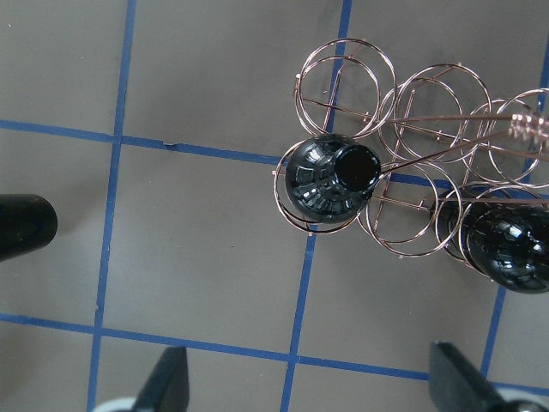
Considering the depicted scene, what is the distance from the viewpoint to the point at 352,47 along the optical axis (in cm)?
45.3

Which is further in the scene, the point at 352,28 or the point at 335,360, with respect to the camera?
the point at 335,360

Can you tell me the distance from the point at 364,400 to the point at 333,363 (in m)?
0.06

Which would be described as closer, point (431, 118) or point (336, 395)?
point (431, 118)

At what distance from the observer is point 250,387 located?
49.8cm

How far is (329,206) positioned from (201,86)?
24.7cm

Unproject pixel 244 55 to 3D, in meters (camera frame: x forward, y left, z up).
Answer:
(0.455, 0.040, 0.170)

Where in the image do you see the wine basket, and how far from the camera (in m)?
(527,127), 0.156 m

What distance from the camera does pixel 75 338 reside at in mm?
495

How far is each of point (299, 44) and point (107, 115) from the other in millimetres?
238

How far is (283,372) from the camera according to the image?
49.5 cm

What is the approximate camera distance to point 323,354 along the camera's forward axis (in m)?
0.49

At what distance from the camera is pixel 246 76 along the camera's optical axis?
45.7 centimetres

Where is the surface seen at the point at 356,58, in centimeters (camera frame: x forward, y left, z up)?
(45.4, -8.8, 16.6)

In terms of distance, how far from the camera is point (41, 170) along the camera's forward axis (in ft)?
1.55

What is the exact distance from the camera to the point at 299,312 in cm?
48.7

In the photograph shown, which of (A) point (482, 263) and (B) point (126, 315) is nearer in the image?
(A) point (482, 263)

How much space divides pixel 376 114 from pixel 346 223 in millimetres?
131
